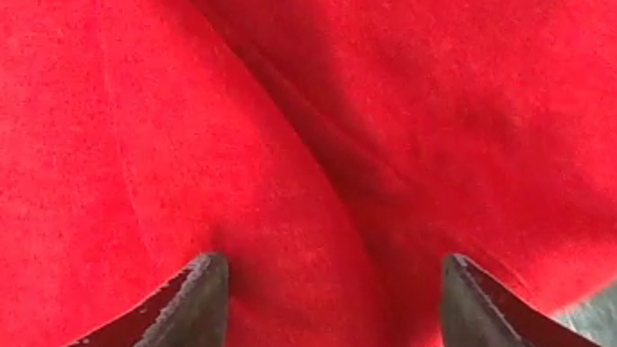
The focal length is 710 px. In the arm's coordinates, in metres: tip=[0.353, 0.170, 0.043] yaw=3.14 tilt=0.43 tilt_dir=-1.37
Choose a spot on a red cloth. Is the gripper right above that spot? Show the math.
Red cloth: at (333, 15)
Where the gripper would land: (331, 259)
Error right in the picture ≈ -0.002 m
Error up in the picture ≈ 0.048 m
Picture right, in the arm's axes = (cos(yaw), sin(yaw)) = (cos(3.14), sin(3.14)) = (-1.000, 0.002)
Picture up, in the arm's axes = (-sin(yaw), cos(yaw)) = (-0.002, -1.000)
Move = error right · picture right + error up · picture up = -0.002 · (-1.000, 0.002) + 0.048 · (-0.002, -1.000) = (0.002, -0.048) m
Goal = tip + move = (0.353, 0.170) + (0.002, -0.048) = (0.355, 0.122) m
Distance to move = √(0.002² + (-0.048)²) = 0.048 m
Lined up (within 0.02 m)? 0.048 ≥ 0.02, so no
